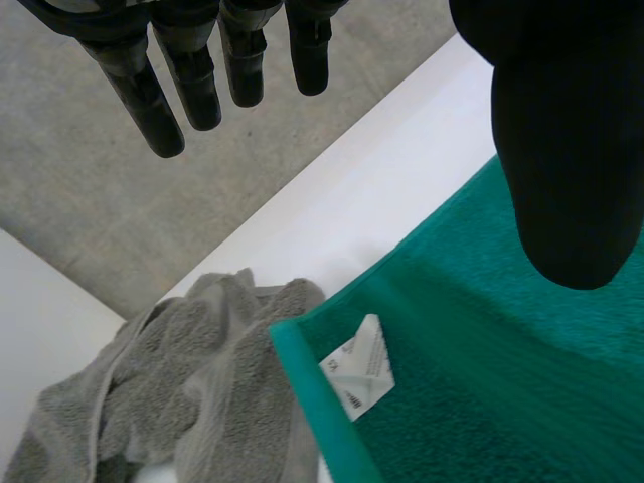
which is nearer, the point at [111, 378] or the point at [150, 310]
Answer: the point at [111, 378]
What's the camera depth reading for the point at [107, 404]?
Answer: 269 mm
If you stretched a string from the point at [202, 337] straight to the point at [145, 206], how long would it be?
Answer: 392 mm
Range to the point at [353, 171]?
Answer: 486 mm
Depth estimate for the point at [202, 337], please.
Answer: 293 mm
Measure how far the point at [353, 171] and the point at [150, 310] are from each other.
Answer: 279 mm
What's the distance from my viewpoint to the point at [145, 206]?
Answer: 612 mm
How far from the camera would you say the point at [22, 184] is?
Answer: 558 mm
